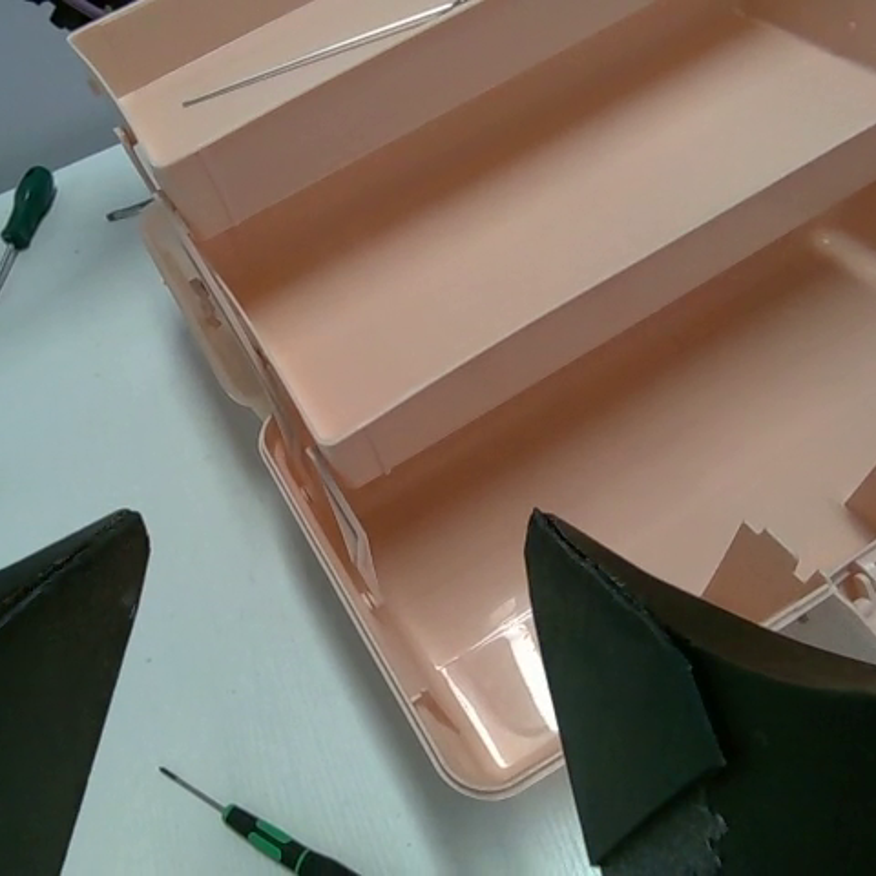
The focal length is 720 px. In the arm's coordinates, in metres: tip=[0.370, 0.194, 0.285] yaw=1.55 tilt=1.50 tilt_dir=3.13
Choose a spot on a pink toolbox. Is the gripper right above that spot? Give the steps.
Pink toolbox: at (699, 369)
Spot straight below the gripper: (425, 723)
Offset right in the image: about 0.177 m
Offset up in the image: about 0.234 m
Image right, in the arm's axes = (cos(yaw), sin(yaw)) = (cos(1.55), sin(1.55)) = (0.021, 1.000)
Image up, in the arm's axes = (-sin(yaw), cos(yaw)) = (-1.000, 0.021)
Move = offset right * image right + offset up * image up = 0.177 * (0.021, 1.000) + 0.234 * (-1.000, 0.021) = (-0.230, 0.182) m
Goal = tip + move = (0.370, 0.194) + (-0.230, 0.182) = (0.140, 0.376) m
Length of the move = sqrt((-0.230)^2 + 0.182^2) = 0.293 m
Lined up (within 0.02 m)? 0.293 >= 0.02, so no
